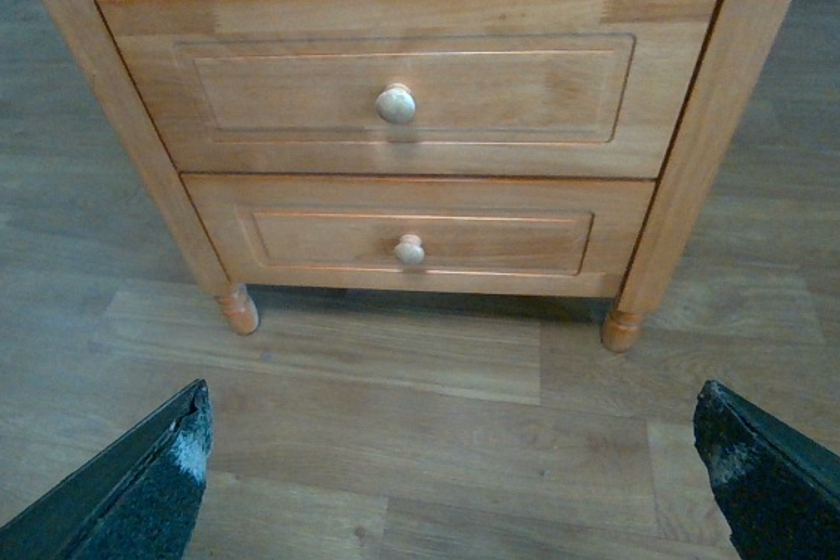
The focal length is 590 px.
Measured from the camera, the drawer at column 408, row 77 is 38.6 centimetres away.
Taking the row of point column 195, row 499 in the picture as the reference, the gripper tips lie above it.
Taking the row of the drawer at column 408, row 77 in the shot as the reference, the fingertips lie below it.
